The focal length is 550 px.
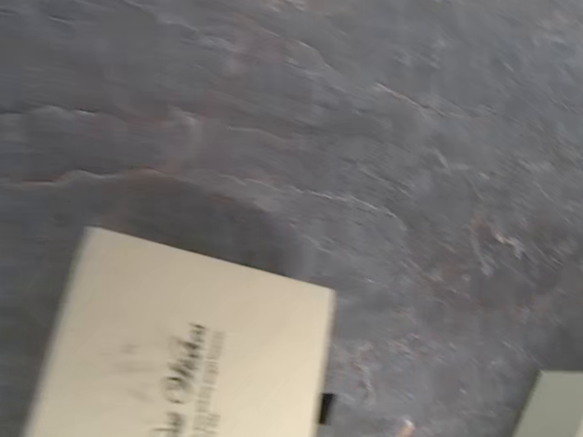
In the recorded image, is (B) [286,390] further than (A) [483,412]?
No

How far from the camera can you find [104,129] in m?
0.21

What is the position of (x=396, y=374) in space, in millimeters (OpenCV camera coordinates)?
(47, 63, 237)

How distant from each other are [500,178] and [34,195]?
0.21 meters

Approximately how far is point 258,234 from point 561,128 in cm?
20.3

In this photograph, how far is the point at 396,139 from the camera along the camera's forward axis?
0.26 metres

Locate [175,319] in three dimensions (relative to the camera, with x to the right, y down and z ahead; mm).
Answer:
(-32, 28, 171)

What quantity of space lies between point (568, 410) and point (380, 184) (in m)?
0.13

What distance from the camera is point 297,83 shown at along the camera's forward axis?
243 mm

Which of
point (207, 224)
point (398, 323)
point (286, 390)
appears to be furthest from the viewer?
point (398, 323)

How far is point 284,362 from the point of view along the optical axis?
182 mm

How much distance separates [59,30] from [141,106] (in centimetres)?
3.6

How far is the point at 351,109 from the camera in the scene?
25.2 centimetres

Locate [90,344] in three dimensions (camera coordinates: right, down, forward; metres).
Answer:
(-0.053, 0.032, 0.161)

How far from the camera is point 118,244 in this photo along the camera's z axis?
168 mm

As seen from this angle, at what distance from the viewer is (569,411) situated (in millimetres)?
239

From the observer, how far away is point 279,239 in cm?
22.7

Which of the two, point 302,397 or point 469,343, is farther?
point 469,343

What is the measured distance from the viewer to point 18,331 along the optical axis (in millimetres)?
187

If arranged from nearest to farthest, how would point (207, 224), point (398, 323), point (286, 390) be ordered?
1. point (286, 390)
2. point (207, 224)
3. point (398, 323)

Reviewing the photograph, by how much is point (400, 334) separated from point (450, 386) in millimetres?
34

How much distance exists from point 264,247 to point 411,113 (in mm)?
101
